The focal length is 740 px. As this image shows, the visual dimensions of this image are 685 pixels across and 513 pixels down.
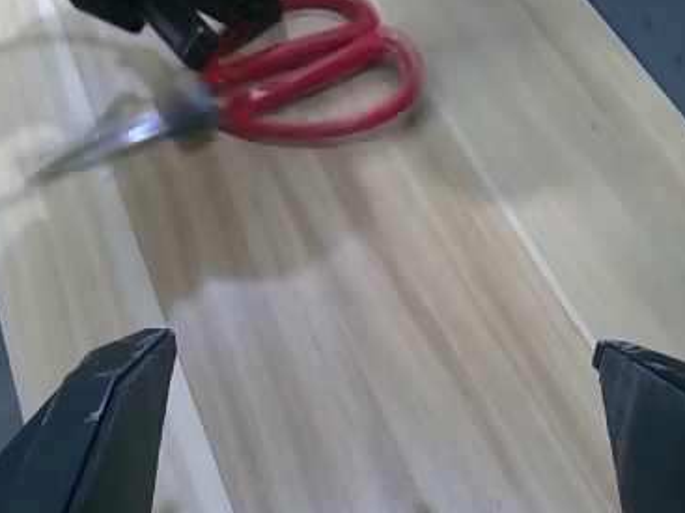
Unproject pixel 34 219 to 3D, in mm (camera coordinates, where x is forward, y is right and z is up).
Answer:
(279, -116, 14)

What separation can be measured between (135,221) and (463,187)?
128 mm

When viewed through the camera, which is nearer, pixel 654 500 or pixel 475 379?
pixel 654 500

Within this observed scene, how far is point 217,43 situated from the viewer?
306 millimetres

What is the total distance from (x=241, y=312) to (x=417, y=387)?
6.7 centimetres

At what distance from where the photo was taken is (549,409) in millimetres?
247

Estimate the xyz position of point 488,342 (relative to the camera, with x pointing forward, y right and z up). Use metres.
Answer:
(0.260, 0.051, -0.030)

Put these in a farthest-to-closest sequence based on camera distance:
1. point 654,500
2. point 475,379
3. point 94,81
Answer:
point 94,81
point 475,379
point 654,500

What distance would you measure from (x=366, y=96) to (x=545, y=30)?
93 mm

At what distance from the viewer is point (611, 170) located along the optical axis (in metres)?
0.306

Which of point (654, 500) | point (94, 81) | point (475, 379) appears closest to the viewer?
point (654, 500)

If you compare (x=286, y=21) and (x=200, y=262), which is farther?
(x=286, y=21)

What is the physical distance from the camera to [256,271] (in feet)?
0.889

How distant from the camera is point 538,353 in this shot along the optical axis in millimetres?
259

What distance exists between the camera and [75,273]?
26.6cm

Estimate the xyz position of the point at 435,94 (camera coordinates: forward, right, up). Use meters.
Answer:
(0.324, 0.039, 0.069)

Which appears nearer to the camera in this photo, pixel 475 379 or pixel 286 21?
pixel 475 379

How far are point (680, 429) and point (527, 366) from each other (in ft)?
0.526

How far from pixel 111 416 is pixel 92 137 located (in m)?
0.230

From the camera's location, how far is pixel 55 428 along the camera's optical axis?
89 mm

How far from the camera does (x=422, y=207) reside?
291 mm

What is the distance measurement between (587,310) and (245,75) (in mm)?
167

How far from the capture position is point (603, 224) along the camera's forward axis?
291 mm
